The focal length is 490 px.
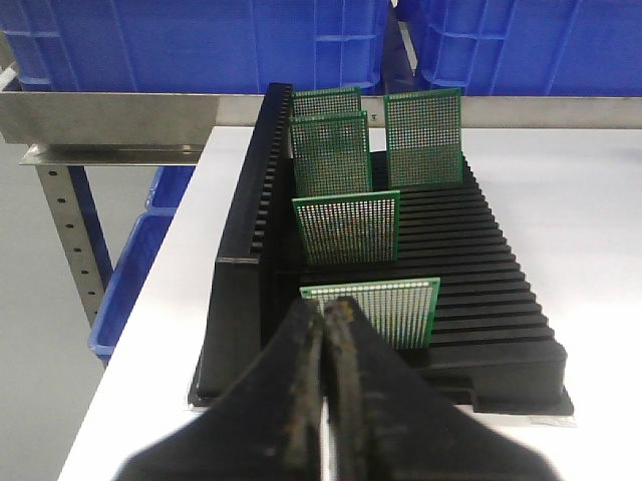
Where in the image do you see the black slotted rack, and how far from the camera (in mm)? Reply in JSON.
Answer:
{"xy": [503, 301], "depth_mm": 289}

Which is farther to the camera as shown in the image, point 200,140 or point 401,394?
point 200,140

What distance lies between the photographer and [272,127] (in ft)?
1.150

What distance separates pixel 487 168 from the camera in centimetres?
49.8

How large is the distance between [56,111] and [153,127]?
0.108 meters

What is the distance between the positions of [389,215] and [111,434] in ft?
0.617

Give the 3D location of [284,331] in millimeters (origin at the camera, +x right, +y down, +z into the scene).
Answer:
(-8, 24, 103)

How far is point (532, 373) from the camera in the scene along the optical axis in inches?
10.07

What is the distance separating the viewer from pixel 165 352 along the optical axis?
29.8cm

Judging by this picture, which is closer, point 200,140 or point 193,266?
point 193,266

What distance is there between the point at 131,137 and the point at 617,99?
0.564m

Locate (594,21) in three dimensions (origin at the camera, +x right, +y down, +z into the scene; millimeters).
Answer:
(283, -204, 515)

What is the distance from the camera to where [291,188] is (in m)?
0.366

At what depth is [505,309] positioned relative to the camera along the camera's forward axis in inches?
11.17

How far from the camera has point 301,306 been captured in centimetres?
11.6

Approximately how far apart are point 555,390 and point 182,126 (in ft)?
1.542

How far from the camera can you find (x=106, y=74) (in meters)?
0.549

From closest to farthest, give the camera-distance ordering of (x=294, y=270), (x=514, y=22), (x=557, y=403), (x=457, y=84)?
(x=557, y=403) → (x=294, y=270) → (x=514, y=22) → (x=457, y=84)
